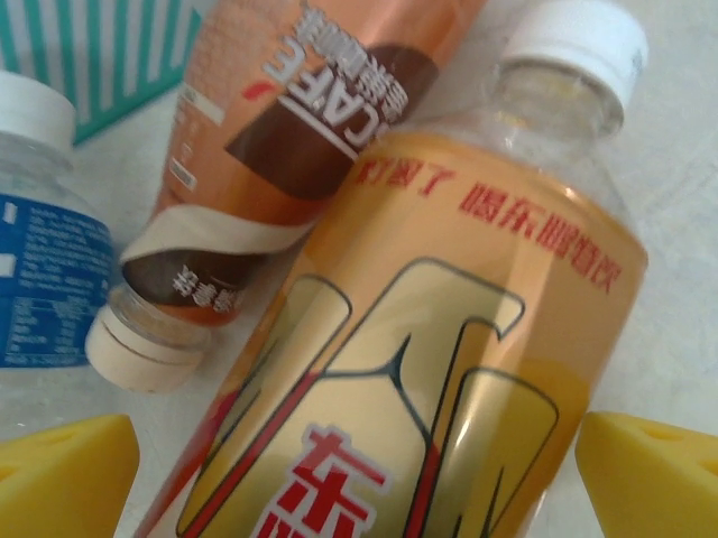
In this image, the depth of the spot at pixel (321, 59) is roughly 0.10 m.
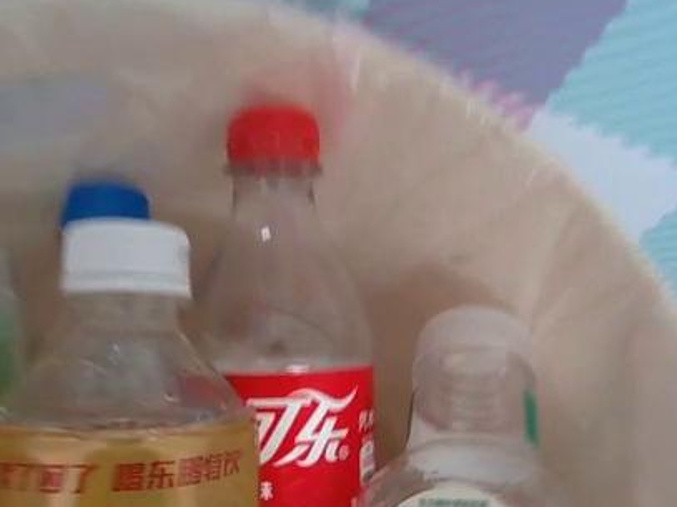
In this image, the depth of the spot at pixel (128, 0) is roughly 0.18 m.
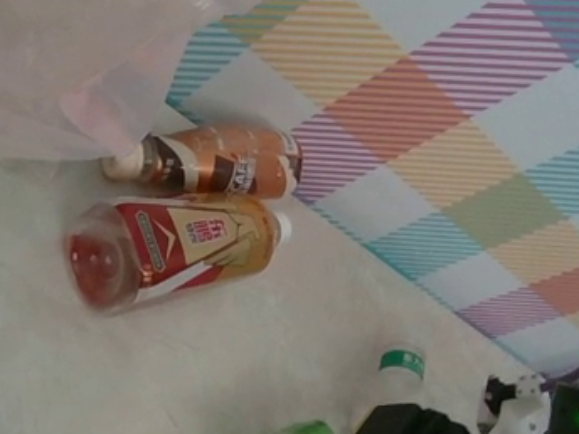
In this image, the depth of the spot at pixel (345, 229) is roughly 0.70 m.
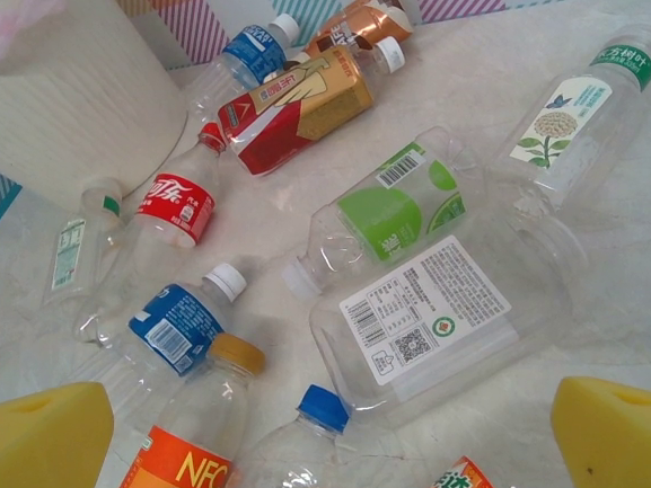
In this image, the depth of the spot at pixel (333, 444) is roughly 0.27 m.
